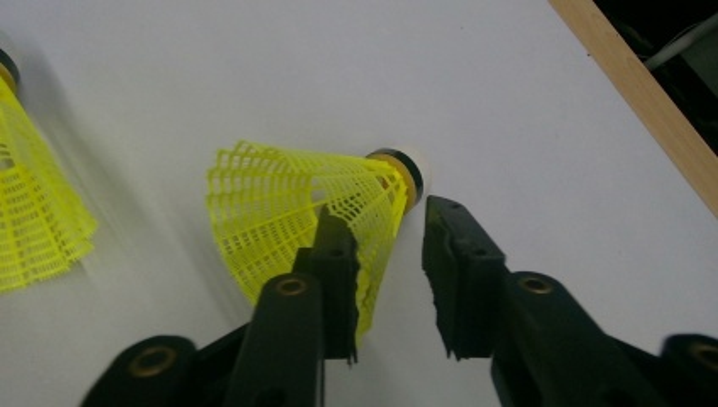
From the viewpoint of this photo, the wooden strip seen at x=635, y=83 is 29 centimeters away.
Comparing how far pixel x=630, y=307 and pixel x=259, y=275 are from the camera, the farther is pixel x=630, y=307.
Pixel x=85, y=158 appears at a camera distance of 13 centimeters.
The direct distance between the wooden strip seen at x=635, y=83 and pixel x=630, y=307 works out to 20 centimeters.
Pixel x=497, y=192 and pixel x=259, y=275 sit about 13 centimeters from each other.
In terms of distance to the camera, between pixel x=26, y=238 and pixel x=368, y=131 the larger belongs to pixel x=368, y=131.
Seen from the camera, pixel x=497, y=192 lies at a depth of 18 centimeters.
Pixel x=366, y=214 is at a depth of 10 centimeters.
